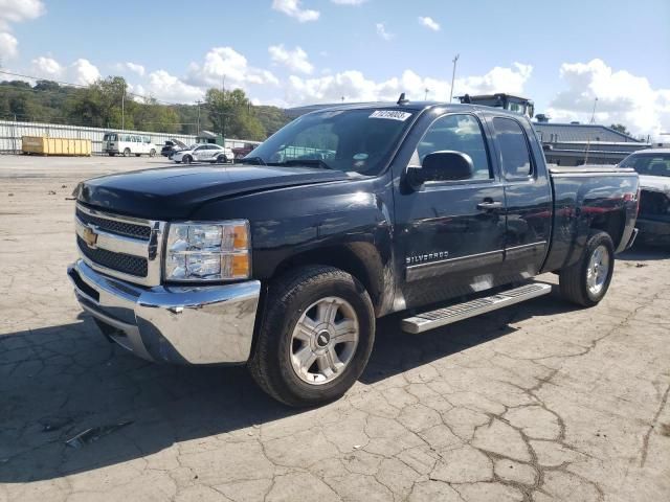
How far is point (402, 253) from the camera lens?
12.2 feet

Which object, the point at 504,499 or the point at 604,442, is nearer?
the point at 504,499

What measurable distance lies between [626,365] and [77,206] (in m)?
4.38

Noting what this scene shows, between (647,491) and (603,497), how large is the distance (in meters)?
0.27

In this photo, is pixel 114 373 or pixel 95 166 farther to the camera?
pixel 95 166

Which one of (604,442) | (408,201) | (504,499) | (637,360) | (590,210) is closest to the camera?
(504,499)

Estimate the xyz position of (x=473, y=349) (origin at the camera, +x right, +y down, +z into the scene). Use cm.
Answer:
(118, 84, 456)

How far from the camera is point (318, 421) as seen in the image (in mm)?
3250

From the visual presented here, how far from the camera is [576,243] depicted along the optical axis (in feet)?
18.0

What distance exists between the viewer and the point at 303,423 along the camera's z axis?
3.23 m

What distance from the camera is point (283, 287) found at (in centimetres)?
308

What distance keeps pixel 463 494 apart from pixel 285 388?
1.14m

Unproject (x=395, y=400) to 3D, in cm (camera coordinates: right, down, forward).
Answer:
(40, 99, 357)

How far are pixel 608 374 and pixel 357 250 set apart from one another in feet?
7.58

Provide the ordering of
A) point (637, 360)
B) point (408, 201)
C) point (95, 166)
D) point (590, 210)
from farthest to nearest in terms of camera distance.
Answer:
point (95, 166) → point (590, 210) → point (637, 360) → point (408, 201)

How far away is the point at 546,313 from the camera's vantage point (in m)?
5.78

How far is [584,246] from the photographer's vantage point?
5637mm

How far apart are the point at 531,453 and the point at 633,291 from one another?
4.76 metres

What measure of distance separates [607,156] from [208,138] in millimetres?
42398

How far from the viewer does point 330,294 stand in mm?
3271

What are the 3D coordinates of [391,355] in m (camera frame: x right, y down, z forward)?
(0.45, 0.85, 4.37)

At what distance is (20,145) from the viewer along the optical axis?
1720 inches
